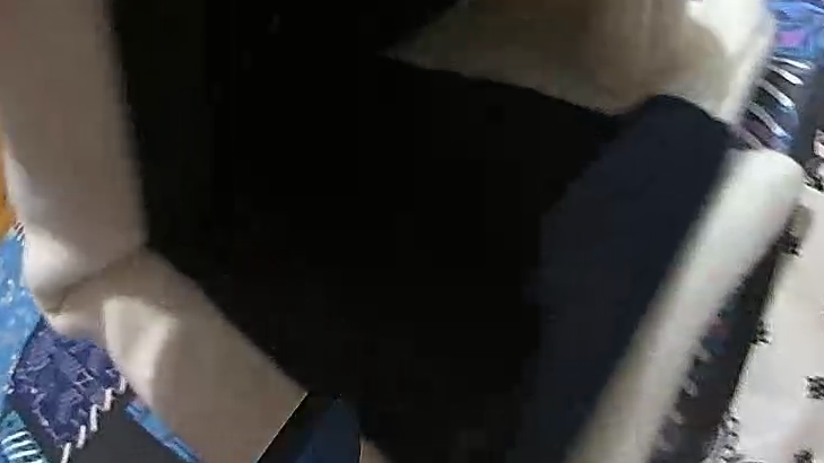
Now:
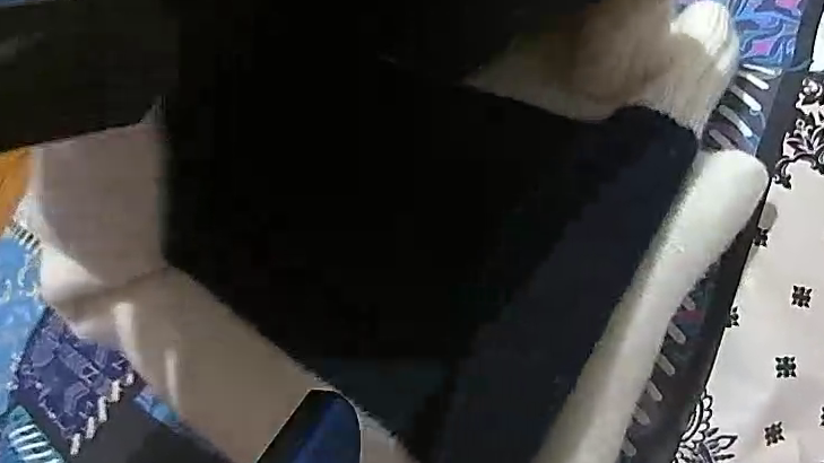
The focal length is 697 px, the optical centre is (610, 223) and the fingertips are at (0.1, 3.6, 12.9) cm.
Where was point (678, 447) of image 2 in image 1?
out of view
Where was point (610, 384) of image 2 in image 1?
[632, 408]
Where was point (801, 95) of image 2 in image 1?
out of view
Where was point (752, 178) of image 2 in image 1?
[786, 180]
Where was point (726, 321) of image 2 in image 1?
[753, 337]
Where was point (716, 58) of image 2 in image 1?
[745, 46]
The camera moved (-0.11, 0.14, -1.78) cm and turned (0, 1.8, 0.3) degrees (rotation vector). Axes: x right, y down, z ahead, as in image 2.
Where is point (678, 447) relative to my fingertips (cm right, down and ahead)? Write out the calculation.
In image 1: out of view, so can't triangulate
Estimated depth ≈ 18.6 cm
Right of the camera ≈ 1.9 cm
Down from the camera ≈ 6.2 cm
Offset = (right, down, depth) - fingertips = (1.9, 6.2, 18.6) - (0.1, 3.6, 12.9) = (1.8, 2.6, 5.7) cm
Is that point where the fingertips would close? no
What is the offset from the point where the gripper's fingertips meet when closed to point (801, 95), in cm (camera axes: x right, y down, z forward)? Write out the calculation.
In image 1: out of view, so can't triangulate
Estimated depth ≈ 22.8 cm
Right of the camera ≈ 6.5 cm
Down from the camera ≈ -4.4 cm
Offset = (right, down, depth) - fingertips = (6.5, -4.4, 22.8) - (0.1, 3.6, 12.9) = (6.4, -8.0, 9.9) cm
Is that point where the fingertips would close? no
